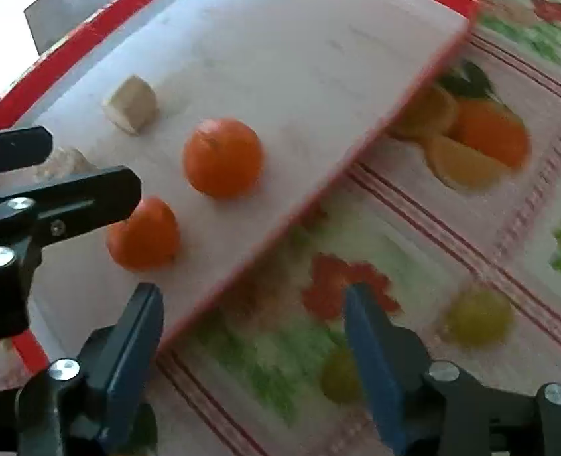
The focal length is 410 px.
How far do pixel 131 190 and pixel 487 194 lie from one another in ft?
0.497

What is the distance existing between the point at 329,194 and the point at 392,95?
64 millimetres

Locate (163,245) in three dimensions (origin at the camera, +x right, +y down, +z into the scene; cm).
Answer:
(-4.8, 0.8, 16.4)

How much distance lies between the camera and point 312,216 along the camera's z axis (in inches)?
7.17

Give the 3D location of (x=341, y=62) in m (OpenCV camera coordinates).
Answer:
(0.034, -0.090, 0.210)

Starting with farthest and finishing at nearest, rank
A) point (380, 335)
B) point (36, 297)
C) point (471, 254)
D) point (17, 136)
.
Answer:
point (36, 297) > point (471, 254) > point (17, 136) > point (380, 335)

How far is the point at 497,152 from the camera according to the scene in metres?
0.179

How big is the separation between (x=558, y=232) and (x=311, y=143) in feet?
0.419

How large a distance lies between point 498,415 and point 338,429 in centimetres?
9.0

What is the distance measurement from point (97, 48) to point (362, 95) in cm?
18.1

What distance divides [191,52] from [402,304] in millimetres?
189

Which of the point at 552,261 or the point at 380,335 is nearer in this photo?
the point at 380,335

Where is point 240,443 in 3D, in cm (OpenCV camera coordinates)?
(-1.5, 8.7, 14.7)

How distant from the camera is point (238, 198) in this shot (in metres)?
0.187

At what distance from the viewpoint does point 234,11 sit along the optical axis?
242 millimetres

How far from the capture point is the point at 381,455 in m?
0.138

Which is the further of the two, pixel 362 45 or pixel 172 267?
pixel 362 45

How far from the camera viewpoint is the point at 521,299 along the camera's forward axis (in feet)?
0.496

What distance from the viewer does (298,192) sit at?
0.184 metres

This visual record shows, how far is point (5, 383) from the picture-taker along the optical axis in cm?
16.5

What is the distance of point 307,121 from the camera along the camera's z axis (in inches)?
7.80

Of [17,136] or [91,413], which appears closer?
[91,413]

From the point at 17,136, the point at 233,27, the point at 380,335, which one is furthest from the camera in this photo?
the point at 233,27
